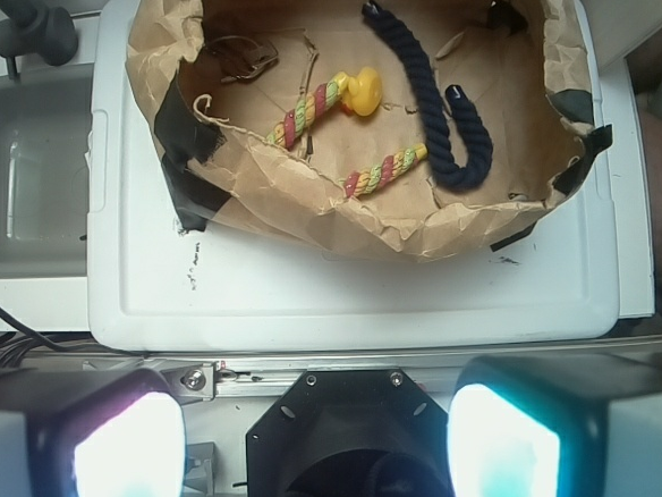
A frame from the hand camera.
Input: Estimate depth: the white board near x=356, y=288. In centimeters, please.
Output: The camera is 28.4 centimeters from the white board near x=356, y=288.
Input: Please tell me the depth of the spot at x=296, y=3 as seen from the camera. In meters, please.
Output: About 0.294 meters.
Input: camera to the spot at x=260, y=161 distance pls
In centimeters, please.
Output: I'd say 16.5 centimeters.
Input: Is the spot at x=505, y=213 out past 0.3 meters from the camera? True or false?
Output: false
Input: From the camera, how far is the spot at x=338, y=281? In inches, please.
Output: Close to 11.2 inches.
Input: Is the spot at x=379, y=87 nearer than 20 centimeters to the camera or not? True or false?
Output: false
